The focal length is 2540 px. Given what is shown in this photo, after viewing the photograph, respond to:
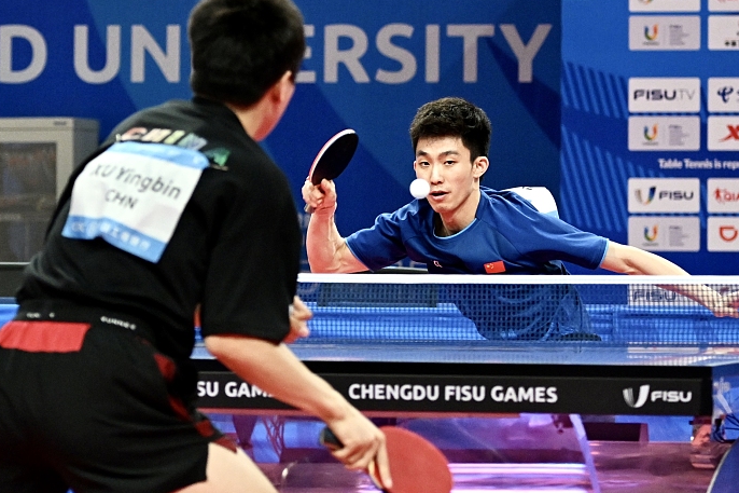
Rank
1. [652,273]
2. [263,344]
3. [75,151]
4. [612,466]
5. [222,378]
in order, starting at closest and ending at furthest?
[263,344] → [222,378] → [612,466] → [652,273] → [75,151]

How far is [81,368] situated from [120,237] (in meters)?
0.23

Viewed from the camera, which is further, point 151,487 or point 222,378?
point 222,378

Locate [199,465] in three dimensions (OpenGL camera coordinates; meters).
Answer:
(-0.29, -0.37, -4.32)

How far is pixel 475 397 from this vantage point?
5696 millimetres

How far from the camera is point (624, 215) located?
16.7 meters

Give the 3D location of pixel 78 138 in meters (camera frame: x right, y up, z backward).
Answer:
(-2.42, 0.90, -21.12)

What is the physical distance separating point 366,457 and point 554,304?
3693 mm

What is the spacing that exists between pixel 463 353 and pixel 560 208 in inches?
496

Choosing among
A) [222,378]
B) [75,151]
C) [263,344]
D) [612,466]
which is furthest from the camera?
[75,151]

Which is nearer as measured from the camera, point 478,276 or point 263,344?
point 263,344

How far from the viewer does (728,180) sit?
16.7 m

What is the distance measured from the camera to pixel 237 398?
19.3ft

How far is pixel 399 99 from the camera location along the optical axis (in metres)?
21.6

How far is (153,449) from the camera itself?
427 centimetres

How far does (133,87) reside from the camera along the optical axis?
72.7 ft

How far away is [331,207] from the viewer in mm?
8452

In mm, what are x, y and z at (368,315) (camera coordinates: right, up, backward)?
(-2, -233, -8580)

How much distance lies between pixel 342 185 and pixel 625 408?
16.1 metres

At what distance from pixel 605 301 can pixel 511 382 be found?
2646 mm

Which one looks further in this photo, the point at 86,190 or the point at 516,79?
the point at 516,79

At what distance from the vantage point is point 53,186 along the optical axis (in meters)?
21.3
